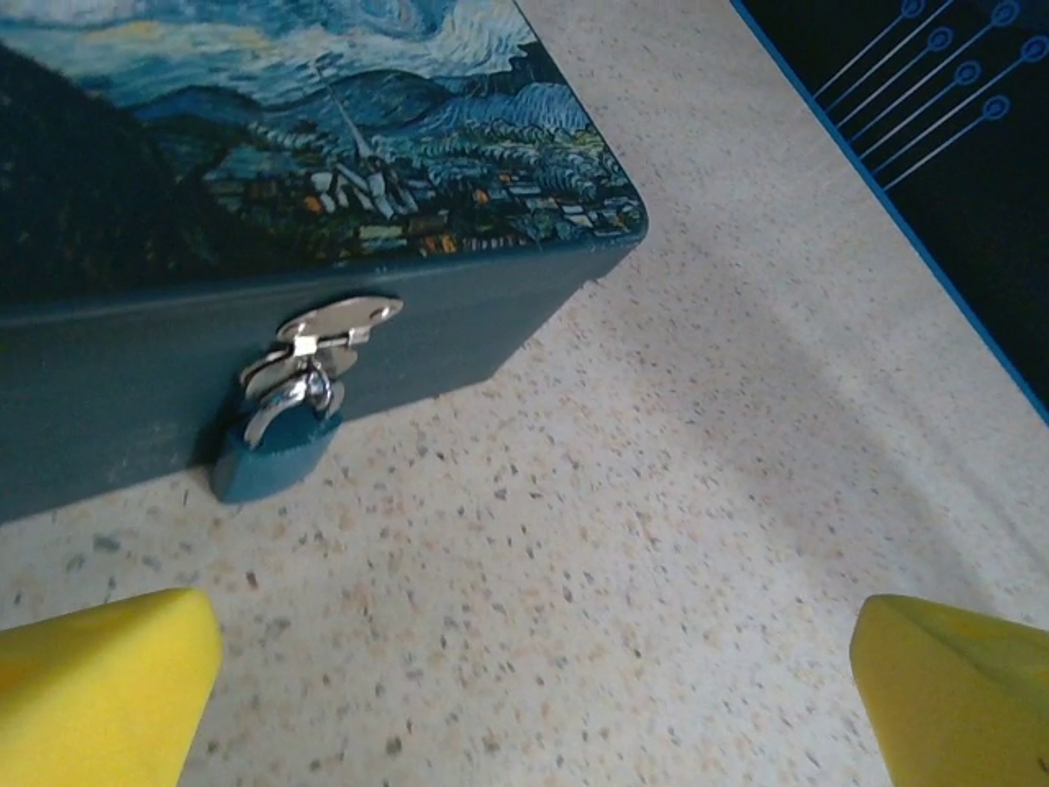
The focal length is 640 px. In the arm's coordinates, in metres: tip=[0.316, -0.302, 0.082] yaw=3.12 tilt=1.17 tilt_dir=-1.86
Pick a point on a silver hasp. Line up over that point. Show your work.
Silver hasp: pixel (330, 328)
Going straight down, the gripper lands at: (365, 698)
Error right in the picture ≈ -0.037 m
Error up in the picture ≈ 0.045 m
Picture right, in the arm's axes = (cos(yaw), sin(yaw)) = (cos(3.12), sin(3.12)) = (-1.000, 0.022)
Picture up, in the arm's axes = (-sin(yaw), cos(yaw)) = (-0.022, -1.000)
Move = error right × picture right + error up × picture up = -0.037 × (-1.000, 0.022) + 0.045 × (-0.022, -1.000) = (0.036, -0.046) m
Target = tip + move = (0.316, -0.302) + (0.036, -0.046) = (0.352, -0.348) m
Distance to move = √(0.036² + (-0.046)²) = 0.058 m
Lined up before moving (within 0.02 m)? 0.058 ≥ 0.02, so no
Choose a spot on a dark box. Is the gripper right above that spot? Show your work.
Dark box: pixel (379, 320)
Going straight down, the gripper lands at: (365, 698)
Error right in the picture ≈ -0.029 m, ignoring height (the point only appears right of the landing spot because of the viewpoint)
Error up in the picture ≈ 0.050 m
Picture right, in the arm's axes = (cos(yaw), sin(yaw)) = (cos(3.12), sin(3.12)) = (-1.000, 0.022)
Picture up, in the arm's axes = (-sin(yaw), cos(yaw)) = (-0.022, -1.000)
Move = error right × picture right + error up × picture up = -0.029 × (-1.000, 0.022) + 0.050 × (-0.022, -1.000) = (0.028, -0.051) m
Target = tip + move = (0.316, -0.302) + (0.028, -0.051) = (0.344, -0.353) m
Distance to move = √(0.028² + (-0.051)²) = 0.058 m
Lined up (within 0.02 m)? 0.058 ≥ 0.02, so no
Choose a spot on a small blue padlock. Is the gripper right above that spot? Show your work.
Small blue padlock: pixel (281, 454)
Going straight down, the gripper lands at: (365, 698)
Error right in the picture ≈ -0.034 m
Error up in the picture ≈ 0.040 m
Picture right, in the arm's axes = (cos(yaw), sin(yaw)) = (cos(3.12), sin(3.12)) = (-1.000, 0.022)
Picture up, in the arm's axes = (-sin(yaw), cos(yaw)) = (-0.022, -1.000)
Move = error right × picture right + error up × picture up = -0.034 × (-1.000, 0.022) + 0.040 × (-0.022, -1.000) = (0.033, -0.041) m
Target = tip + move = (0.316, -0.302) + (0.033, -0.041) = (0.349, -0.343) m
Distance to move = √(0.033² + (-0.041)²) = 0.053 m
Lined up (within 0.02 m)? 0.053 ≥ 0.02, so no
